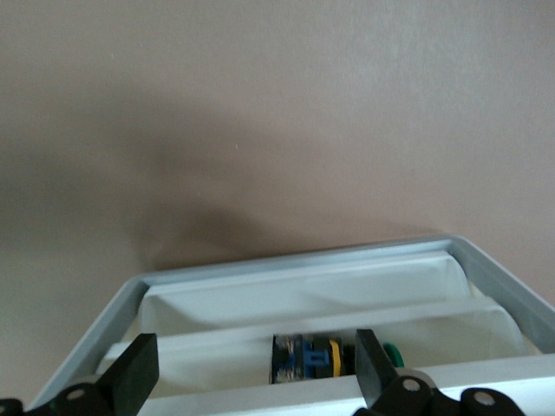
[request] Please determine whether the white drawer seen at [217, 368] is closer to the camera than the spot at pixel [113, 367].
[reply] nope
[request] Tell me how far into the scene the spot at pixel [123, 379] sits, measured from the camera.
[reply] 4.6 inches
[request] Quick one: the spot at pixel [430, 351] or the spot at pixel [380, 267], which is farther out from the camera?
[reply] the spot at pixel [380, 267]
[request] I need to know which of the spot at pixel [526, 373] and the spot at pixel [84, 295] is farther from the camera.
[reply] the spot at pixel [84, 295]
